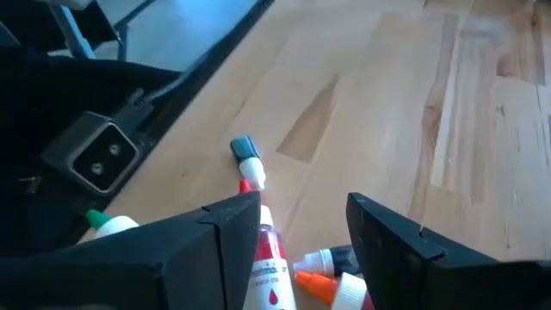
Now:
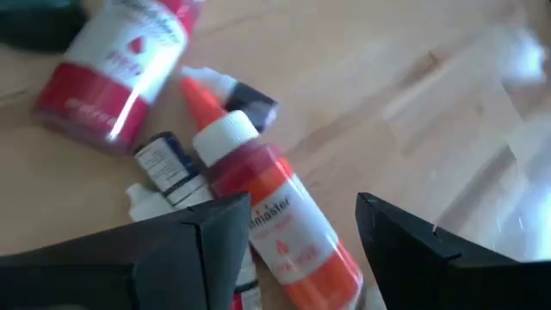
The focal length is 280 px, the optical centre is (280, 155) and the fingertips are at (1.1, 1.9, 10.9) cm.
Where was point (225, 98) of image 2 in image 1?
[332, 268]
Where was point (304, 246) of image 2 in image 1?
out of view
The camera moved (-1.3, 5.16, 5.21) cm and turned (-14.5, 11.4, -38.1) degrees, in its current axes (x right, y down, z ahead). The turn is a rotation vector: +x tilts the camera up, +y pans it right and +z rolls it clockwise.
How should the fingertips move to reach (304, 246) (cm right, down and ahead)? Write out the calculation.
Same point in image 1: out of view, so can't triangulate
Depth ≈ 11.4 cm
Right of the camera = (x − centre x) × depth / focal length = (304 − 280) × 11.4 / 280 = 1.0 cm
Down from the camera = (y − centre y) × depth / focal length = (246 − 155) × 11.4 / 280 = 3.7 cm
Offset = (right, down, depth) − fingertips = (1.0, 3.7, 11.4) − (1.1, 1.9, 10.9) = (-0.1, 1.8, 0.5) cm
Between the fingers? no
